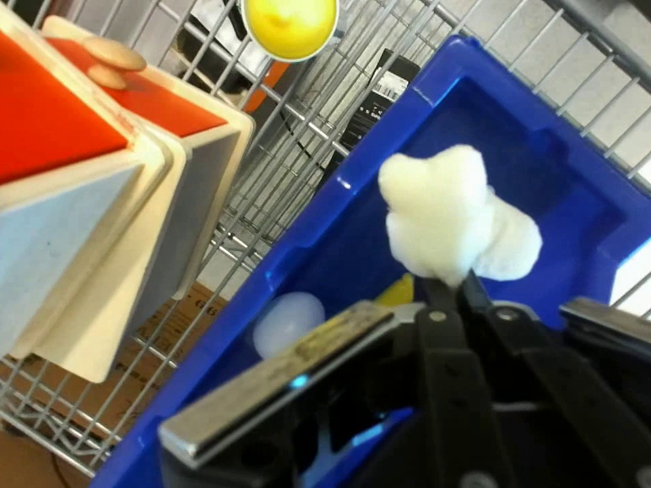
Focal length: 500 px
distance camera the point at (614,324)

11.5 centimetres.

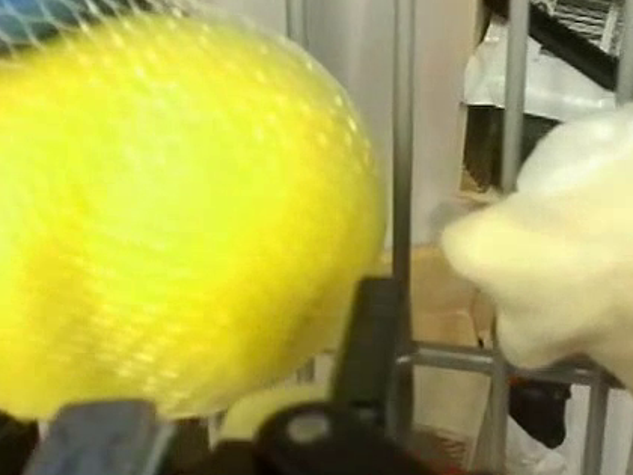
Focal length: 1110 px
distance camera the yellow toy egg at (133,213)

16.8 centimetres.

